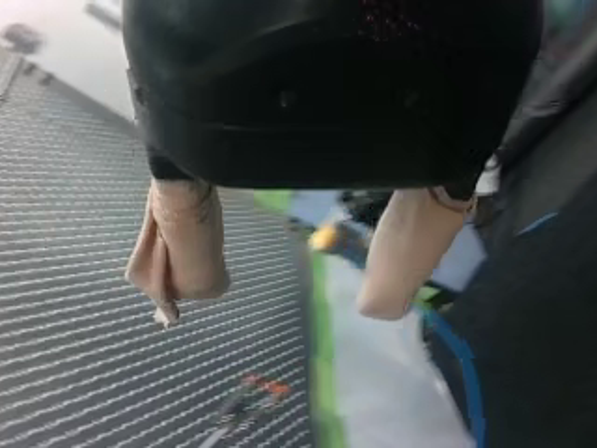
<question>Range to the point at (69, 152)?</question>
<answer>The camera sees the point at (69, 152) at a depth of 79.7 centimetres.</answer>
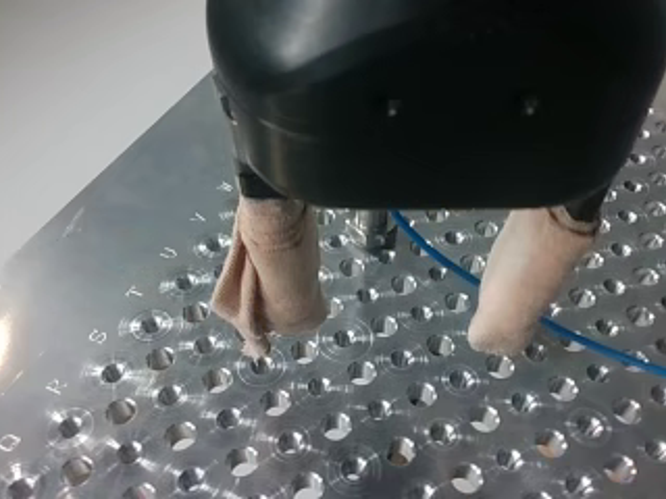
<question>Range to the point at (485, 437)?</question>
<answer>The camera sees the point at (485, 437) at a depth of 18.4 centimetres.</answer>
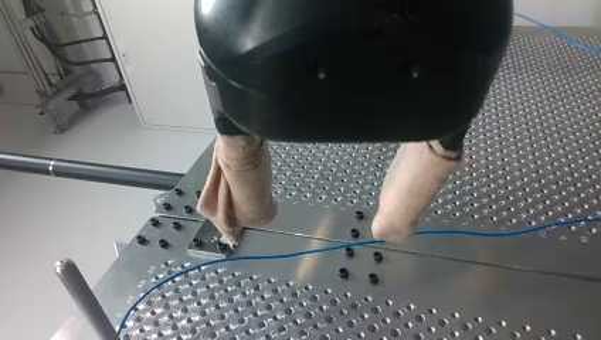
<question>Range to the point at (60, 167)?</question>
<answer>The camera sees the point at (60, 167) at a depth of 69.3 centimetres.</answer>
